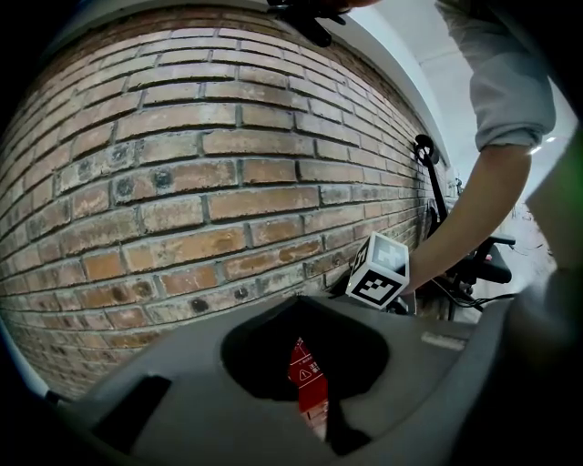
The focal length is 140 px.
<question>The spot at (229, 112) — depth? Roughly is fine.</question>
<answer>~0.20 metres</answer>
<question>The brick wall at (209, 173) — depth? Roughly is fine.</question>
<answer>~0.20 metres</answer>
<question>The spot at (262, 159) — depth? Roughly is fine.</question>
<answer>~0.24 metres</answer>
<question>The spot at (222, 141) — depth? Roughly is fine.</question>
<answer>~0.20 metres</answer>
<question>The spot at (270, 106) — depth? Roughly is fine.</question>
<answer>~0.23 metres</answer>
<question>The spot at (404, 180) — depth? Roughly is fine.</question>
<answer>~0.56 metres</answer>
